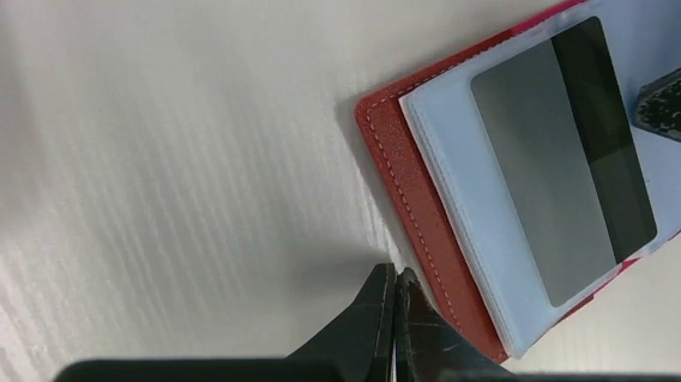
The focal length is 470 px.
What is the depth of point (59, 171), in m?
0.115
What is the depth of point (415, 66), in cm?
14.3
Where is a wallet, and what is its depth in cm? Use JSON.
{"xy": [529, 192], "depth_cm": 15.4}
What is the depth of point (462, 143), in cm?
14.4
